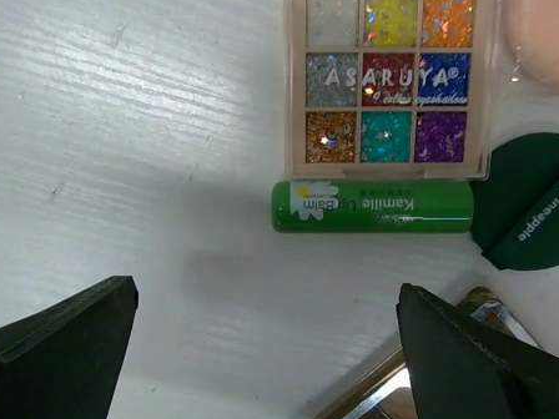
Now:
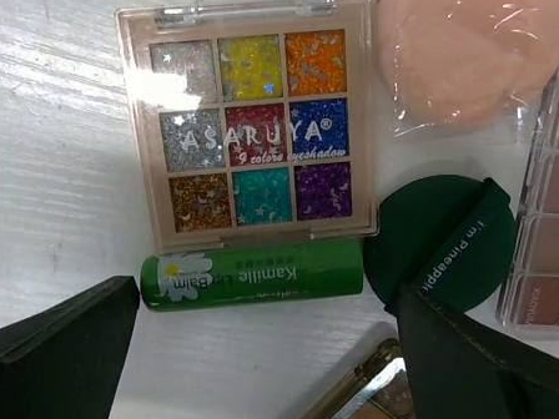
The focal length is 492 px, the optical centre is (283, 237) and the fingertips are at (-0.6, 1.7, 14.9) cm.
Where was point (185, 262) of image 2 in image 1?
[313, 187]
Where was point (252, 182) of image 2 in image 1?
[377, 123]
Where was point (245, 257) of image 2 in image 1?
[368, 187]
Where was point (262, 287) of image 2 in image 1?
[382, 215]
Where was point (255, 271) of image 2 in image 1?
[377, 199]
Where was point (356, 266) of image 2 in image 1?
[467, 205]
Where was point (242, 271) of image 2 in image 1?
[365, 198]
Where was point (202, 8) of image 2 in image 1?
out of view
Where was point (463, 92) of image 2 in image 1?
out of view
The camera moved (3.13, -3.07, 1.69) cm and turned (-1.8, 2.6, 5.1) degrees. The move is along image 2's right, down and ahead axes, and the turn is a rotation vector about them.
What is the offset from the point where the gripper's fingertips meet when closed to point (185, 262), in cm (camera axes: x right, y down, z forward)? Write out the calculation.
Same point in image 1: (313, 187)
Lens distortion: small
Without the rotation = (313, 187) rotated by (1.8, -2.6, -5.1) degrees = (285, 170)
Shift in x = 285 - 185 = 100 px
Pixels from centre = 285 - 283 = 2 px
Depth = (focal length * move right - pixels from centre * move ahead) / shift = (492 * 3.13 - 2 * 1.69) / 100 = (1539.96 - 3.38) / 100 = 1536.58 / 100 = 15.4 cm
Right of the camera = (x - centre x) * depth / focal length = (185 - 283) * 15.4 / 492 = -3.1 cm
Down from the camera = (y - centre y) * depth / focal length = (262 - 237) * 15.4 / 492 = 0.8 cm
Offset = (right, down, depth) - fingertips = (-3.1, 0.8, 15.4) - (-0.6, 1.7, 14.9) = (-2.5, -0.9, 0.5) cm
If I closed now, would that point be between the fingertips? maybe
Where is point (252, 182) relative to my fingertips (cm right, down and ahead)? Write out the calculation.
Same point in image 1: (377, 123)
Lens distortion: small
Without the rotation = (377, 123) rotated by (1.8, -2.6, -5.1) degrees = (344, 101)
Shift in x = 344 - 252 = 92 px
Pixels from centre = 344 - 283 = 61 px
Depth = (focal length * move right - pixels from centre * move ahead) / shift = (492 * 3.13 - 61 * 1.69) / 92 = (1539.96 - 103.09) / 92 = 1436.87 / 92 = 15.6 cm
Right of the camera = (x - centre x) * depth / focal length = (252 - 283) * 15.6 / 492 = -1.0 cm
Down from the camera = (y - centre y) * depth / focal length = (182 - 237) * 15.6 / 492 = -1.7 cm
Offset = (right, down, depth) - fingertips = (-1.0, -1.7, 15.6) - (-0.6, 1.7, 14.9) = (-0.4, -3.4, 0.7) cm
If I closed now, would that point be between the fingertips? no
